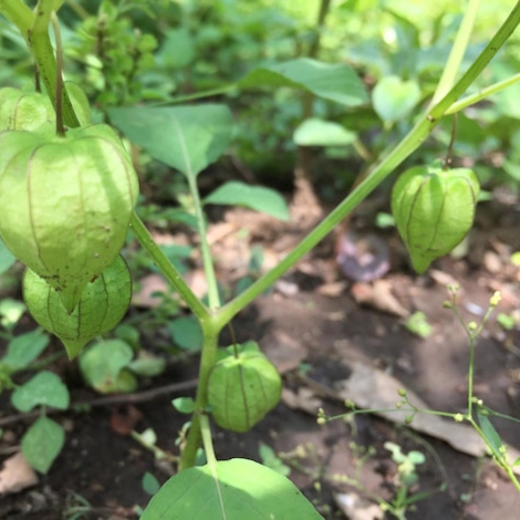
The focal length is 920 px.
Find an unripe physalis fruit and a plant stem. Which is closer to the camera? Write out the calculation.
Unripe physalis fruit: pixel (60, 201), depth ≈ 18.4 cm
Plant stem: pixel (201, 390), depth ≈ 25.7 cm
Compare the depths: 18.4 < 25.7
Answer: unripe physalis fruit
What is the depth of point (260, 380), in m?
0.26
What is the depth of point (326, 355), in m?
0.36
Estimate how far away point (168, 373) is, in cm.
33.8
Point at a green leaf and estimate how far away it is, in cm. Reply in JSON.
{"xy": [311, 80], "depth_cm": 28.2}
